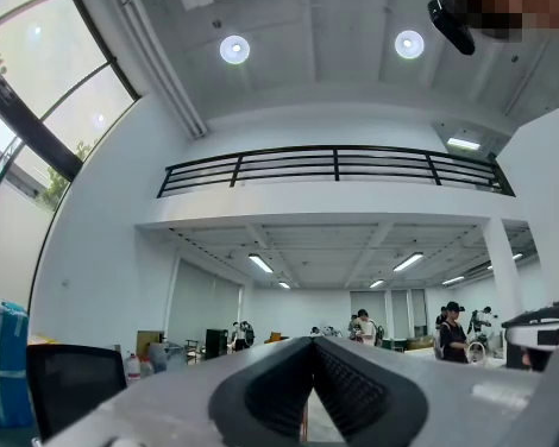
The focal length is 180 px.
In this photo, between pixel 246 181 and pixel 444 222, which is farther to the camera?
pixel 246 181

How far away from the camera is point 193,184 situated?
2883 millimetres

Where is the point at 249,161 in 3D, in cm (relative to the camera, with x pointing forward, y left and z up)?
(281.3, 48.6, 98.5)

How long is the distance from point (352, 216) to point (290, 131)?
7.015ft

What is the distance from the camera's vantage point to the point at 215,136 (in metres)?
3.707

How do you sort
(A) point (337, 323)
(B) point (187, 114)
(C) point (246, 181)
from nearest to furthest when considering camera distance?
1. (C) point (246, 181)
2. (B) point (187, 114)
3. (A) point (337, 323)

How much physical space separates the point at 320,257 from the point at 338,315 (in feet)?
10.947

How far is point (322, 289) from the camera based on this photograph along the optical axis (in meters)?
6.237

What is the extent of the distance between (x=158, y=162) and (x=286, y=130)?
95.84 inches

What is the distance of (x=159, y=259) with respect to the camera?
3.041 m

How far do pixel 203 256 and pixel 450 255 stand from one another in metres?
5.779

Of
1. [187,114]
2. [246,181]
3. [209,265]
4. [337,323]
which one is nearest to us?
[246,181]

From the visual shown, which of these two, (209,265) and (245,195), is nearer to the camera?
(245,195)

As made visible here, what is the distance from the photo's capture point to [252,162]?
110.22 inches

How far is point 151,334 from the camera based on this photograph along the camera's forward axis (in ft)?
8.111

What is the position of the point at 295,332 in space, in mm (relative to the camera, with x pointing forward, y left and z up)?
(5740, -497, -3922)

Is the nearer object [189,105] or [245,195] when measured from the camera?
[245,195]

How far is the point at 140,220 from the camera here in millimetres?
2644

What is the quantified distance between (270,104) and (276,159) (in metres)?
1.676

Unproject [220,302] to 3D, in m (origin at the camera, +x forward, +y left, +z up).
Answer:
(4.802, 1.743, -2.225)

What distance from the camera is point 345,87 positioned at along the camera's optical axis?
324.5 centimetres

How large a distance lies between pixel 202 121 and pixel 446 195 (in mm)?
4618

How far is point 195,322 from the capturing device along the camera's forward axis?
3709 mm
